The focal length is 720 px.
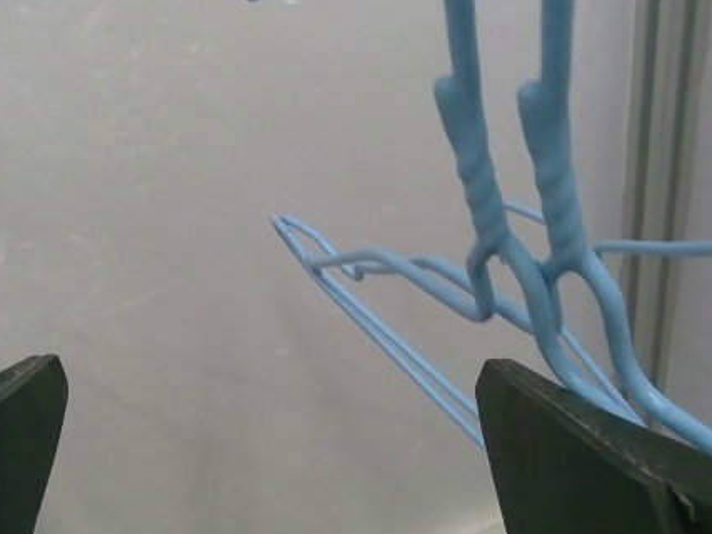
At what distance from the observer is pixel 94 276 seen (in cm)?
40.0

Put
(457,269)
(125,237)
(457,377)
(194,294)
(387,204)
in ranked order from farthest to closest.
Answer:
(457,377) → (457,269) → (387,204) → (194,294) → (125,237)

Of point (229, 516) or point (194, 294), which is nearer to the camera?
point (194, 294)

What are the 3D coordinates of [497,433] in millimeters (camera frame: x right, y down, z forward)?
(27, 32, 142)

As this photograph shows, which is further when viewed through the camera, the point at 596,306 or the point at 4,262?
the point at 596,306

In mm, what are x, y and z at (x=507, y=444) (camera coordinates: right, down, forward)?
(28, 33, 136)

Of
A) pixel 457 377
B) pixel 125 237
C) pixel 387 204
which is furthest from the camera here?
pixel 457 377

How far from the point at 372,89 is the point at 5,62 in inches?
7.84

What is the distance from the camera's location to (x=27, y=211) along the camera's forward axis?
0.37 m

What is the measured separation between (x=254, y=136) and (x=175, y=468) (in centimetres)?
23.2

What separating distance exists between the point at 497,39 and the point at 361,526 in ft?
1.23

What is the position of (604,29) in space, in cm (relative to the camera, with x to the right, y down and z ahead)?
(15.5, -15.0, 47.7)

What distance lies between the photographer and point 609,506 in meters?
0.10

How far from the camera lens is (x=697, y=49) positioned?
1.561 feet

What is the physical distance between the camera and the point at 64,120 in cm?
35.9

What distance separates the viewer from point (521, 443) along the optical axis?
12.9 cm

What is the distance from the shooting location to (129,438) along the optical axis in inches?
17.85

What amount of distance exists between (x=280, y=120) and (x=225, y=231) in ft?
0.23

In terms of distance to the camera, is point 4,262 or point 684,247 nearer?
point 4,262

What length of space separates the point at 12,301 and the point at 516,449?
337 mm

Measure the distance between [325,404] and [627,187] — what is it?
0.873 ft

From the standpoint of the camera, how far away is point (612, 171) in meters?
0.53

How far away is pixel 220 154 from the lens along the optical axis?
402 millimetres
